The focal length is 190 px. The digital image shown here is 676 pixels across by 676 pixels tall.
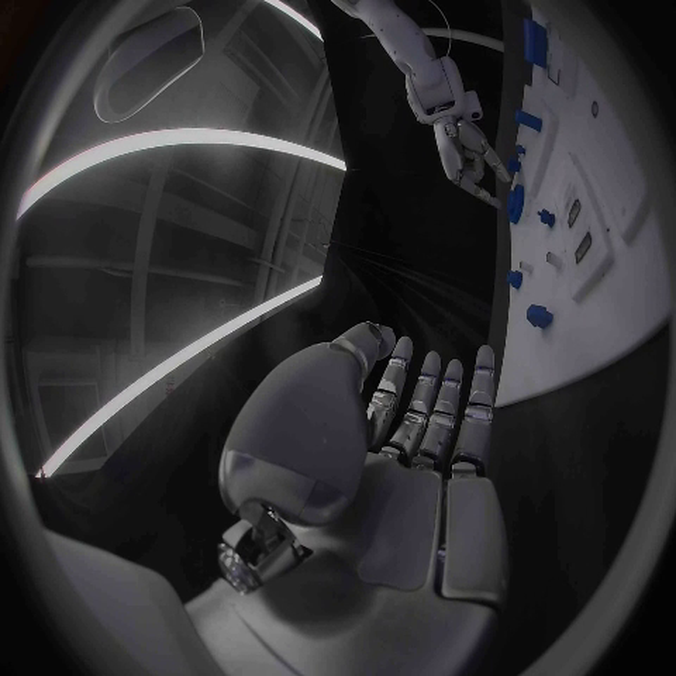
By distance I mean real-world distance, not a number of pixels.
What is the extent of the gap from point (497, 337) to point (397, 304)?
931 mm

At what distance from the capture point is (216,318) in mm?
2142

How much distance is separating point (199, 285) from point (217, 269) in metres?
0.276

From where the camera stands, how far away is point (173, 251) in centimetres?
142.1

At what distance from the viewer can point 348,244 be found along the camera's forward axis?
155.5 cm

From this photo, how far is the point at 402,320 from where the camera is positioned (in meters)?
1.090

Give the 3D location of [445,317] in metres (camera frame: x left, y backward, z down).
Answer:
(-0.602, -1.013, -0.100)

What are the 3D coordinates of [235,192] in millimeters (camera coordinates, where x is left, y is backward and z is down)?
(1281, -1900, -1437)

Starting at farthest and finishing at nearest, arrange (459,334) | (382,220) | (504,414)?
(382,220), (459,334), (504,414)

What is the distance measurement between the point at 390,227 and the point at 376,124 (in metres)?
0.631

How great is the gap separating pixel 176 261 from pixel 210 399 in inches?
64.55

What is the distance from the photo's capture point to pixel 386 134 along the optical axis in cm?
106.5

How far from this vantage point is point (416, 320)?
1064 millimetres

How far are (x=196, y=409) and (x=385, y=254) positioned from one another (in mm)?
1370

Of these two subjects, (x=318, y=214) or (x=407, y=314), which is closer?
(x=407, y=314)

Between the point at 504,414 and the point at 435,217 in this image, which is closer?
the point at 504,414

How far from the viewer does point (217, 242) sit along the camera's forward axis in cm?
187.6

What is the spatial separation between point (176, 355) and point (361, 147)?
1.868 metres

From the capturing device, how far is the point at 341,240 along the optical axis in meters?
1.596

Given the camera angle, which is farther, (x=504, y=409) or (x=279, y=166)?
(x=279, y=166)

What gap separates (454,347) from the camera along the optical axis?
918mm

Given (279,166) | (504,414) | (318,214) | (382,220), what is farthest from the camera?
(318,214)

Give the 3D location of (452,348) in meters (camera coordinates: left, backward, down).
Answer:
(-0.587, -0.915, 0.039)
